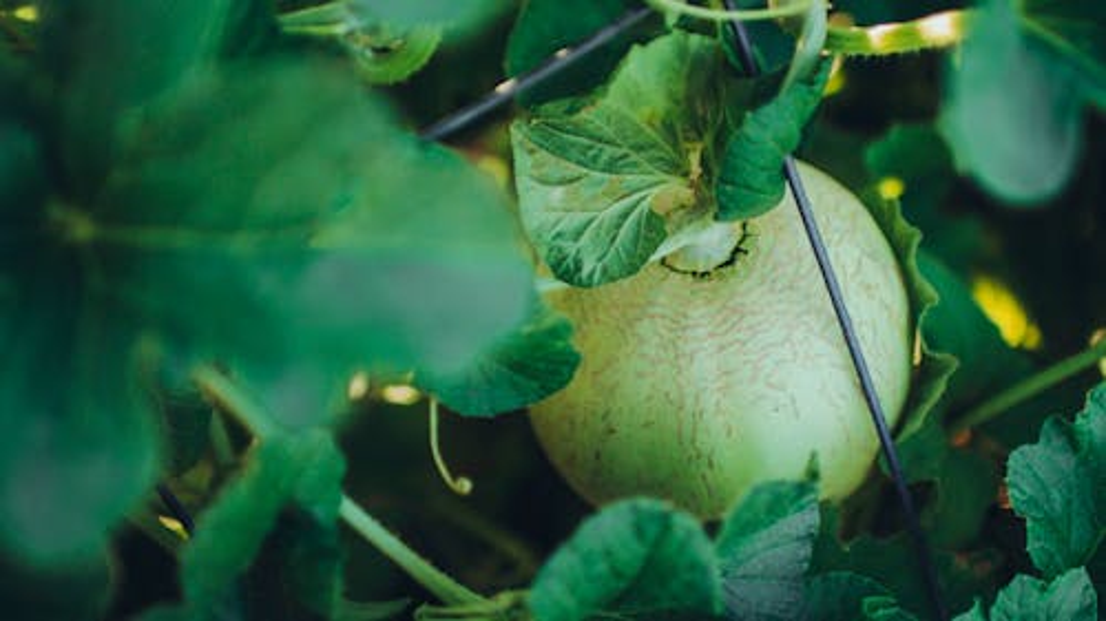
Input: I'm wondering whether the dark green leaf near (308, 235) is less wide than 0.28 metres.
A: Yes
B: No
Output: A
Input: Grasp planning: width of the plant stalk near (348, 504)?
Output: 0.007 metres
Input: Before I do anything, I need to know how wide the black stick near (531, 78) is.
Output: 0.005 metres
